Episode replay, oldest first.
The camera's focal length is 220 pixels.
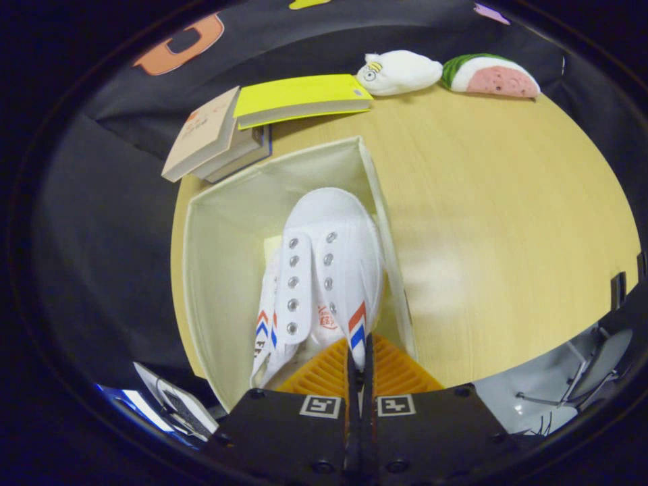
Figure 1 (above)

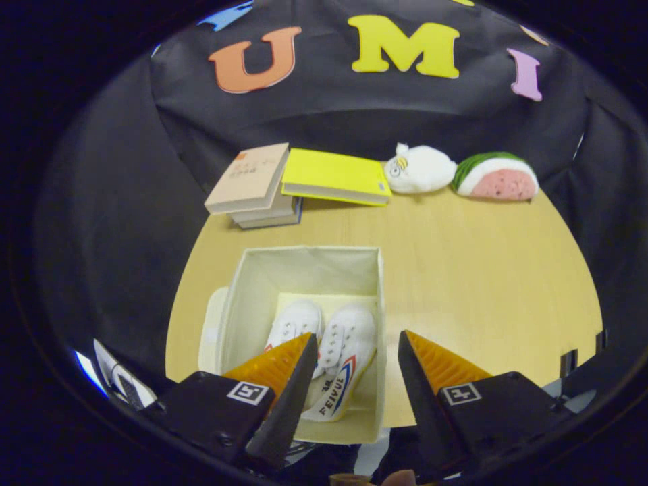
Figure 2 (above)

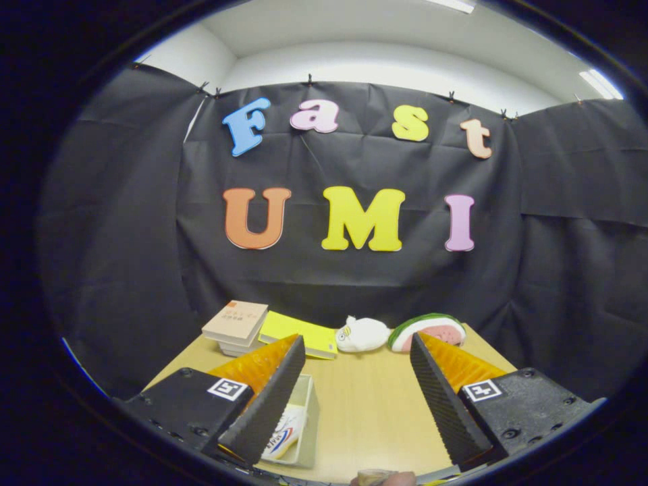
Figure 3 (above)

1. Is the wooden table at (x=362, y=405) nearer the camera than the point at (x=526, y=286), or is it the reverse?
wooden table at (x=362, y=405)
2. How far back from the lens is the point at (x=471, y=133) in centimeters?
84
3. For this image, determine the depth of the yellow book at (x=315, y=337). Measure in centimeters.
67
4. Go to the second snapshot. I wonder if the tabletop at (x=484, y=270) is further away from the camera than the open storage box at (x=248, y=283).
Yes
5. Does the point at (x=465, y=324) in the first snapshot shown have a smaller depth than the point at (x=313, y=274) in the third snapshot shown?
Yes
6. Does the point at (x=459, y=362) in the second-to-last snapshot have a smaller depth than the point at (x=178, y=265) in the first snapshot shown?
Yes
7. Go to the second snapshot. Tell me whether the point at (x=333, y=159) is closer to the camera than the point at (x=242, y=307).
No
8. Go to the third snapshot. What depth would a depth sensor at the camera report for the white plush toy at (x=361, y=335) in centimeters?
64
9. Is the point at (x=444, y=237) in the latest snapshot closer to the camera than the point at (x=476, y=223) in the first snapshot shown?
No
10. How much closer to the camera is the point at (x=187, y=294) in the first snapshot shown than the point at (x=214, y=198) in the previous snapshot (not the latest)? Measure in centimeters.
29
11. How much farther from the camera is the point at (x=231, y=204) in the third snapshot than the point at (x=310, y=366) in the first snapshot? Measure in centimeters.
85
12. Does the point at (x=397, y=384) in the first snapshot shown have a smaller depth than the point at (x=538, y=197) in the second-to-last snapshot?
Yes
